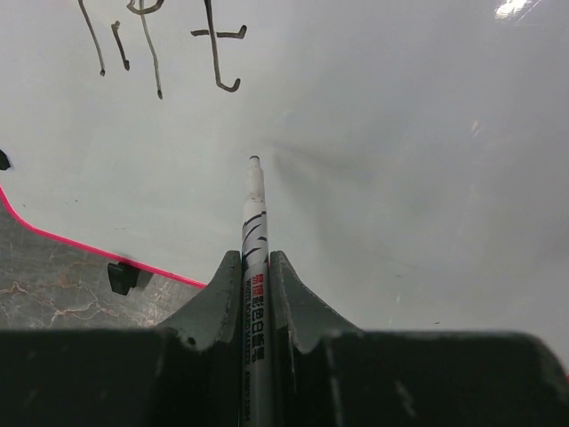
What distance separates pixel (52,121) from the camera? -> 21.8 cm
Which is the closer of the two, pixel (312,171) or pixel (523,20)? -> pixel (523,20)
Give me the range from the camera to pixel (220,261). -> 26.3 cm
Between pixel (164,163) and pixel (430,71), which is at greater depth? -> pixel (164,163)
